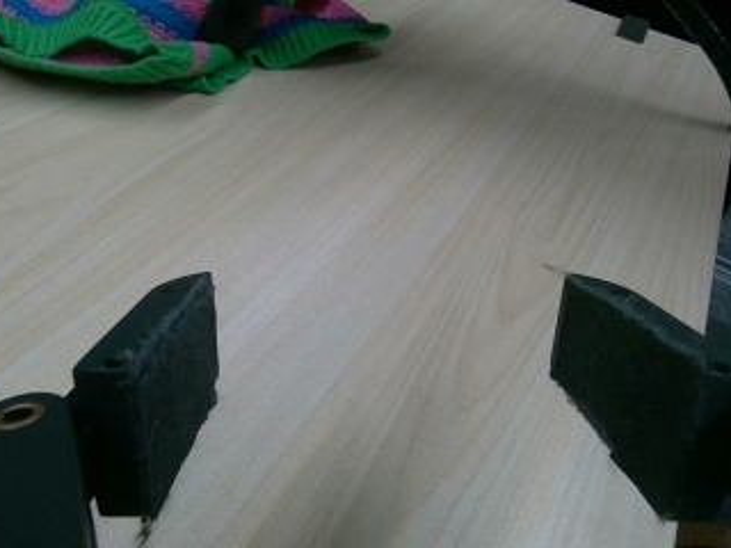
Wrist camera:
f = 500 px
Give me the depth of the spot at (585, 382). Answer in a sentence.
Seen from the camera, the spot at (585, 382) lies at a depth of 3.7 inches.
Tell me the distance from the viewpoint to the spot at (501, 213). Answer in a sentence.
The spot at (501, 213) appears at a camera distance of 9.0 inches.
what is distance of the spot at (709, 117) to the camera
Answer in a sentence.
Along the camera's viewing axis, the spot at (709, 117) is 12.6 inches out.
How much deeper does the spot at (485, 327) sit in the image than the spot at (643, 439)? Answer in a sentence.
Along the depth axis, the spot at (485, 327) lies beyond the spot at (643, 439) by 4.2 inches.
